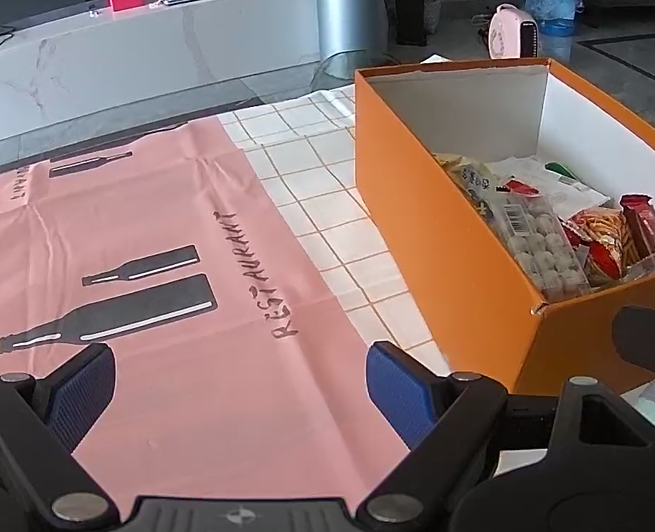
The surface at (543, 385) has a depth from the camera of 0.263 m.
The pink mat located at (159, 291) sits 0.396 m from the camera.
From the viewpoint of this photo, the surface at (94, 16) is 1.516 m away.
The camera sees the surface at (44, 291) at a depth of 0.394 m.
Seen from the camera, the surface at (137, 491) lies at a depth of 0.271 m.
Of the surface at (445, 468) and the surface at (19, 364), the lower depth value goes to the surface at (445, 468).
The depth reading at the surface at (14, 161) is 1.375 m.
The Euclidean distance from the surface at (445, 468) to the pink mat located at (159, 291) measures 0.354 m.
